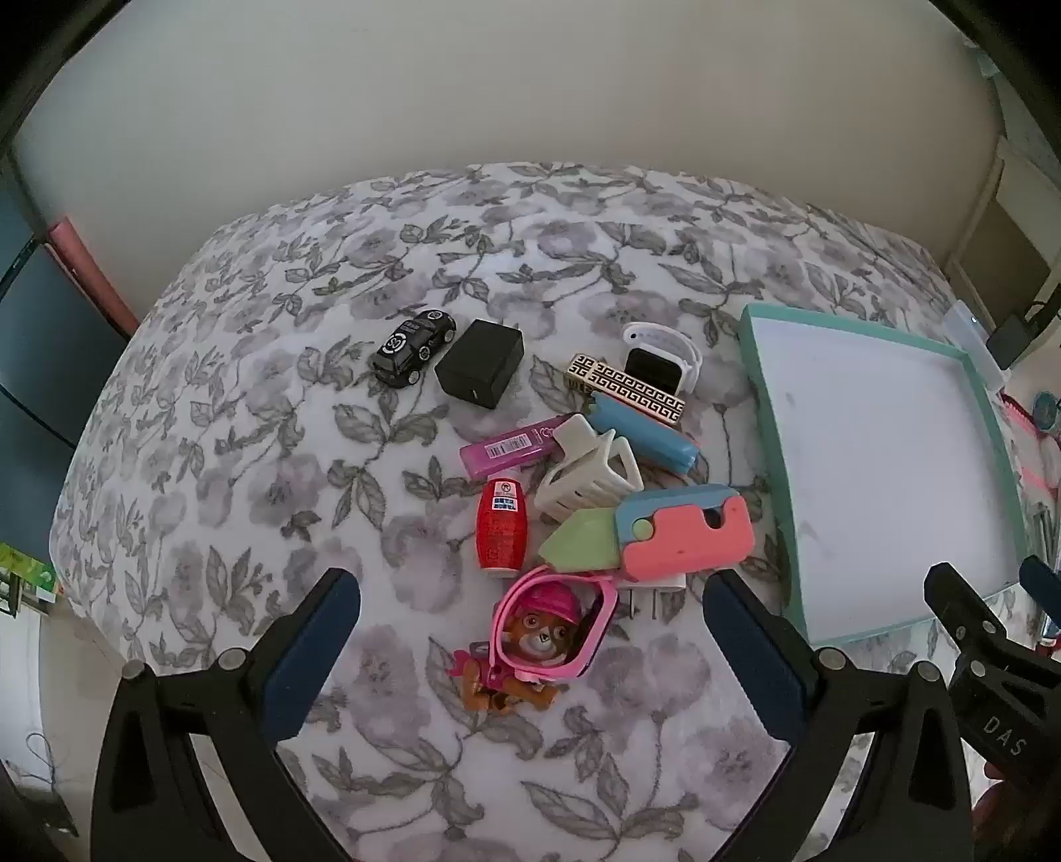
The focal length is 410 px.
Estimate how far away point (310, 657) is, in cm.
7.4
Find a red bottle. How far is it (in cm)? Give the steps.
Location: (502, 507)
Opposite edges: (498, 573), (505, 478)
Size in pixels = √((505 − 498)² + (573 − 478)²) = 95 px
Real size ≈ 5.2 cm
Distance from the camera = focal length × real size / size in pixels = 410 × 5.2 / 95 = 22.4 cm
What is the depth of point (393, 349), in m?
0.269
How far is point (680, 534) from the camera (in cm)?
17.4
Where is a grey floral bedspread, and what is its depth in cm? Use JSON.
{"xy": [245, 459], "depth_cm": 27.7}
